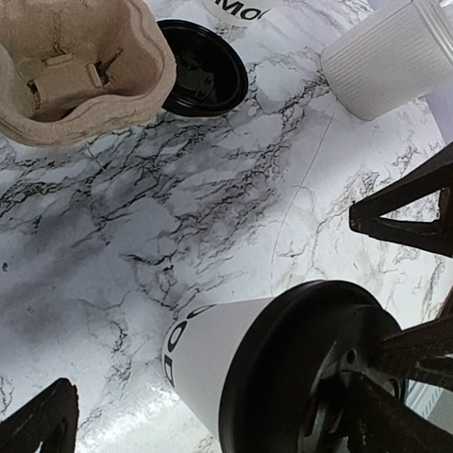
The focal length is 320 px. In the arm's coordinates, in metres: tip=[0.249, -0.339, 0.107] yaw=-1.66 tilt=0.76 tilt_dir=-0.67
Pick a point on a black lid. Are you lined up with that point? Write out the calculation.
Black lid: pixel (211, 85)
Spot straight below the gripper: (210, 398)
Error right in the image ≈ 0.052 m
Error up in the image ≈ 0.191 m
Image right, in the arm's axes = (cos(yaw), sin(yaw)) = (cos(-1.66), sin(-1.66)) = (-0.089, -0.996)
Image up, in the arm's axes = (-sin(yaw), cos(yaw)) = (0.996, -0.089)
Move = error right × image right + error up × image up = 0.052 × (-0.089, -0.996) + 0.191 × (0.996, -0.089) = (0.186, -0.069) m
Goal = tip + move = (0.249, -0.339) + (0.186, -0.069) = (0.435, -0.408) m
Distance to move = √(0.186² + (-0.069)²) = 0.198 m
Lined up (within 0.02 m)? 0.198 ≥ 0.02, so no
